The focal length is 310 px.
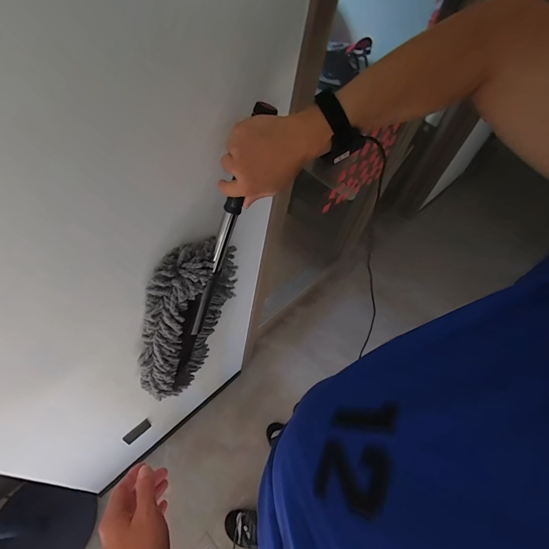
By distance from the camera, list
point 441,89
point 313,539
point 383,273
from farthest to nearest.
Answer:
1. point 383,273
2. point 441,89
3. point 313,539

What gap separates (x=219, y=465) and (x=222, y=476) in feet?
0.158

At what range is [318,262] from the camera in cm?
231.8

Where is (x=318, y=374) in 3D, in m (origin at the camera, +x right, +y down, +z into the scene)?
(0.257, 0.587, 1.842)

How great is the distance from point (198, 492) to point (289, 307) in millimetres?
946

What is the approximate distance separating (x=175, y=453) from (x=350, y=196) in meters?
1.636

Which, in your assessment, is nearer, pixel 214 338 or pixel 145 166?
pixel 145 166

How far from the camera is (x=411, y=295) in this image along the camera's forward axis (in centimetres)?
224.5

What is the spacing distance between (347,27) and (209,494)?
2.945 metres

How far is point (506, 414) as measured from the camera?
205 millimetres

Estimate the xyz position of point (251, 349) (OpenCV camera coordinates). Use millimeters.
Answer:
(-127, 407, 1704)

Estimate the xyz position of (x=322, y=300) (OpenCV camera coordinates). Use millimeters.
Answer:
(294, 156, 1900)

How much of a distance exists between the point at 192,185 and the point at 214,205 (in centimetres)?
5.9

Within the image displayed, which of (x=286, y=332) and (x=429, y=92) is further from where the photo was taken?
(x=286, y=332)

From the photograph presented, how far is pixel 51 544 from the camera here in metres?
1.084

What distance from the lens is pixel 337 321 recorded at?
1834mm

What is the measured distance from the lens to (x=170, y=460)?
4.305ft

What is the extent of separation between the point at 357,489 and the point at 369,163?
1.293m

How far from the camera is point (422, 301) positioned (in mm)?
2210

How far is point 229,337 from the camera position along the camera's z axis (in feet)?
4.837

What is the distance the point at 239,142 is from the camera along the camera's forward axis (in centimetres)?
40.8

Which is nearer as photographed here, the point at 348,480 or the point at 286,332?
the point at 348,480

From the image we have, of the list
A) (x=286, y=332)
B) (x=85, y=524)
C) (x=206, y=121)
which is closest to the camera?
(x=206, y=121)
